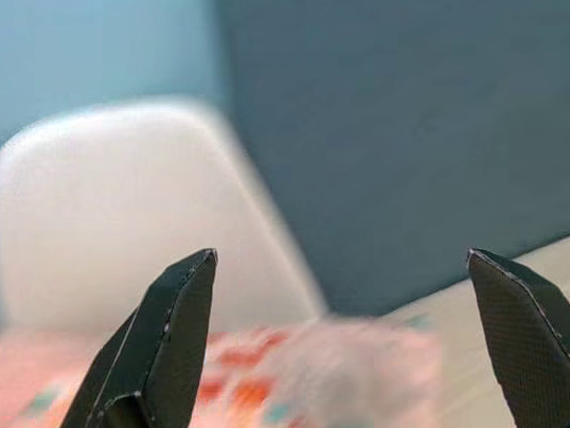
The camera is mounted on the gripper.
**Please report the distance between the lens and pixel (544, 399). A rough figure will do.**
About 8 cm from the camera.

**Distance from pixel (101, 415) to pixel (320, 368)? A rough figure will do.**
Roughly 37 cm.

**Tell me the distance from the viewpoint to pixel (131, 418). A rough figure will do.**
Approximately 7 cm.

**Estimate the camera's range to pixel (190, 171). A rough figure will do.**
It's roughly 49 cm from the lens.

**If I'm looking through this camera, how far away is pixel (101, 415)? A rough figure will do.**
Pixel (101, 415) sits about 6 cm away.

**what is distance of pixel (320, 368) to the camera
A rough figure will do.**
The camera is 41 cm from pixel (320, 368).

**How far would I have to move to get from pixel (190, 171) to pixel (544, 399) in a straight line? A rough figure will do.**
Around 45 cm.

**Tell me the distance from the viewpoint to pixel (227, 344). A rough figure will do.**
Approximately 46 cm.

